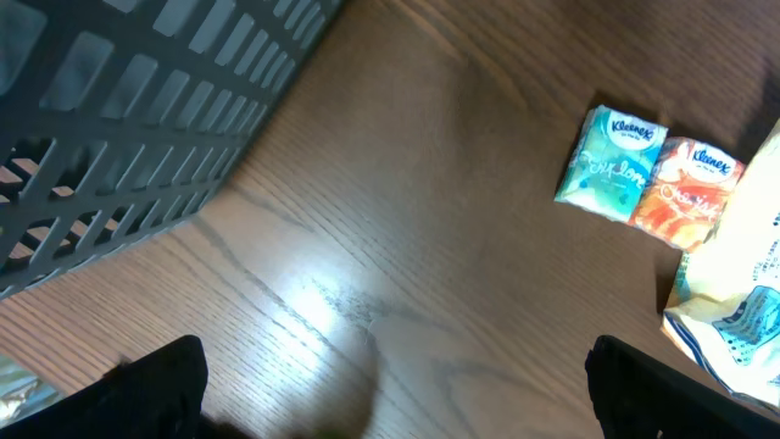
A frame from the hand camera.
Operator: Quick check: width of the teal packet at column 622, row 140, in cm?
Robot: 5.4
